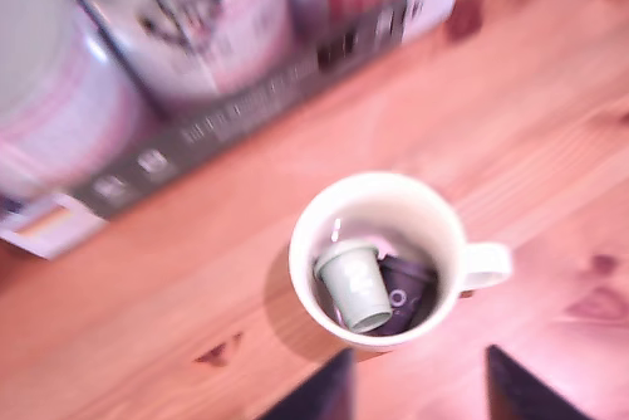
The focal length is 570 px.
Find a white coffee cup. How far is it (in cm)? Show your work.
Pixel: (389, 201)
Edge pixels: (309, 205), (448, 313)
Size in pixels = √((448 - 309)² + (313 - 205)²) = 176 px
Real size ≈ 8.2 cm
Distance from the camera = focal length × real size / size in pixels = 570 × 8.2 / 176 = 26.6 cm
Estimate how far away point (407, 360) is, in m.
0.329
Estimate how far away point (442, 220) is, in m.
0.273
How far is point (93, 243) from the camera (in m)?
0.341
